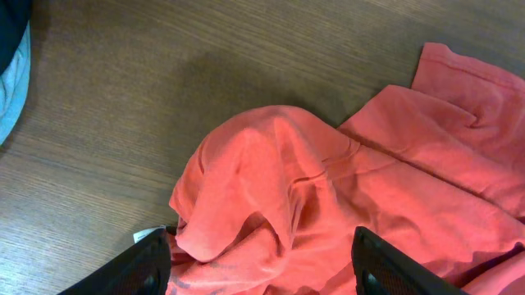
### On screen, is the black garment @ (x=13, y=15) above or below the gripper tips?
Above

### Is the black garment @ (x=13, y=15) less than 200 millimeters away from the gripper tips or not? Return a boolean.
False

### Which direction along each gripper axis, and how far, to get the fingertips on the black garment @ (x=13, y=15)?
Left 220 millimeters; up 75 millimeters; forward 190 millimeters

